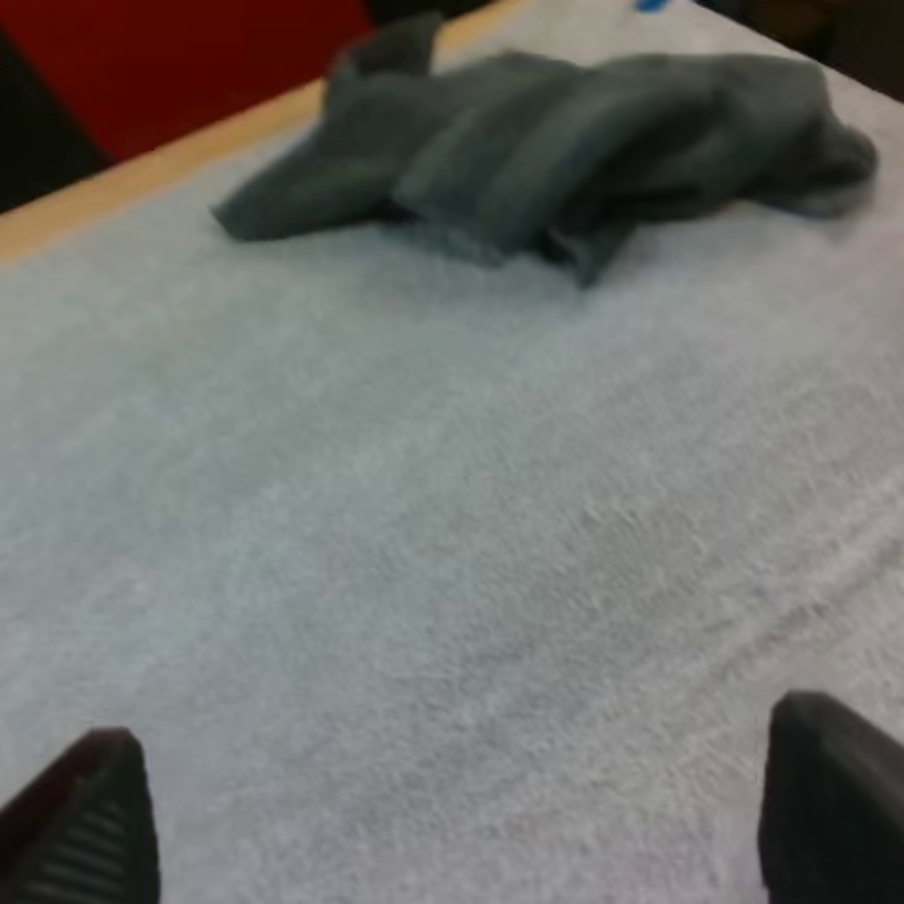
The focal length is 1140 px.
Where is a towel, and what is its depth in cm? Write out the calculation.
Position in the image: (554, 144)
Endpoints: (314, 127), (855, 191)
Size in pixels = sqrt((855 - 314)**2 + (191 - 127)**2) = 545 px
Physical size ~ 28.8 cm
Distance from the camera = focal length * physical size / size in pixels = 1140 * 28.8 / 545 = 60.2 cm
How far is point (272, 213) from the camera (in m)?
0.599
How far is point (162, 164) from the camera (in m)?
0.645
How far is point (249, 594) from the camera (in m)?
0.448
